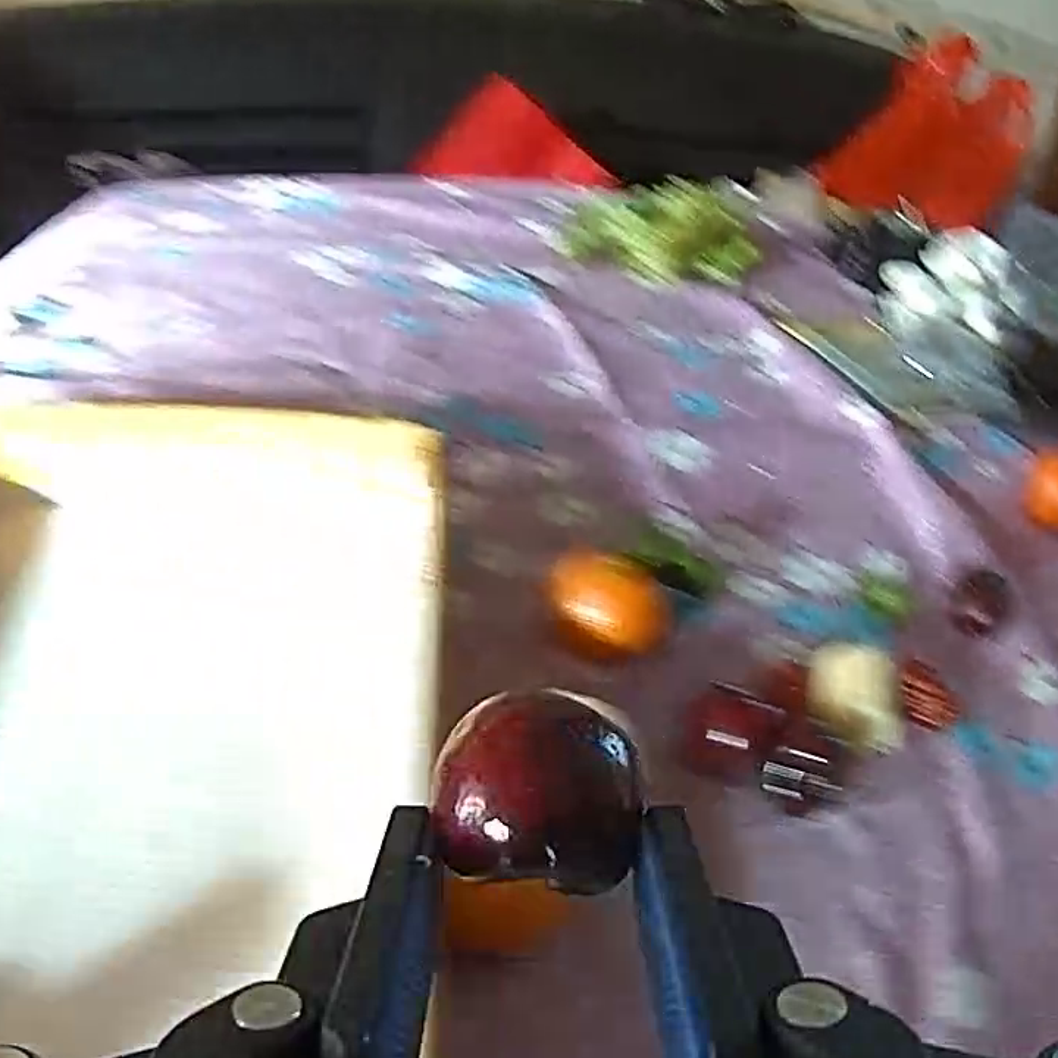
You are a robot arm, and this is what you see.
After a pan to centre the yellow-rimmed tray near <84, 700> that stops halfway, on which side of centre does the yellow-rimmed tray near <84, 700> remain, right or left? left
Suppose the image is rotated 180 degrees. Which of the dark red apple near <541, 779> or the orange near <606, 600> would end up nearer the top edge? the dark red apple
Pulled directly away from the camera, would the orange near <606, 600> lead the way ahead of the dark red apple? yes
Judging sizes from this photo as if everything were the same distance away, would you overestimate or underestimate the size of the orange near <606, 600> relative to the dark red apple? underestimate
